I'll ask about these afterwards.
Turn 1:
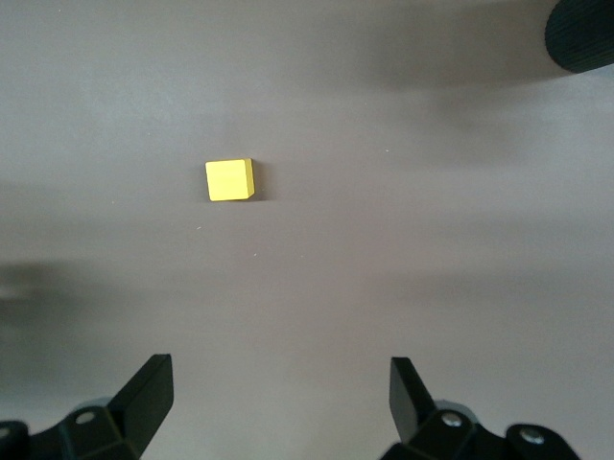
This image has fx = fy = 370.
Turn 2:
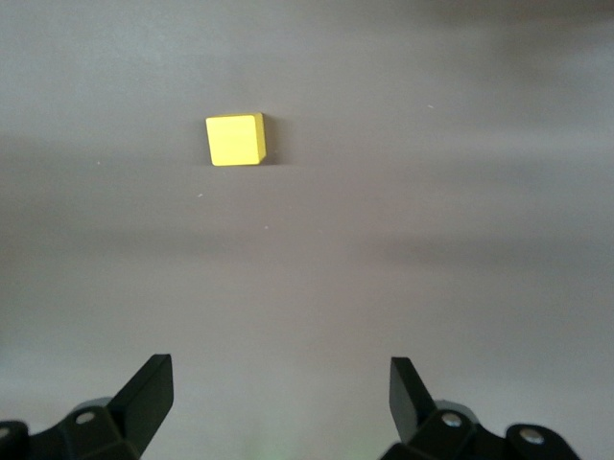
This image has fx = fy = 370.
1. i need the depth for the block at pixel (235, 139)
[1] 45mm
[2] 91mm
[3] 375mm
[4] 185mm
3
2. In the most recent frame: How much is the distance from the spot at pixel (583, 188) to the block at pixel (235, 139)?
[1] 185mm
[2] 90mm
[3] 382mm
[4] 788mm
3
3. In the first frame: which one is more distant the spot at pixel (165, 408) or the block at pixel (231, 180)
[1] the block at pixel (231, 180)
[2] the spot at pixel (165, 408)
1
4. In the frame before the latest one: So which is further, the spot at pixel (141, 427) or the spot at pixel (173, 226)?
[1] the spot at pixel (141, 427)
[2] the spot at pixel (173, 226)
2
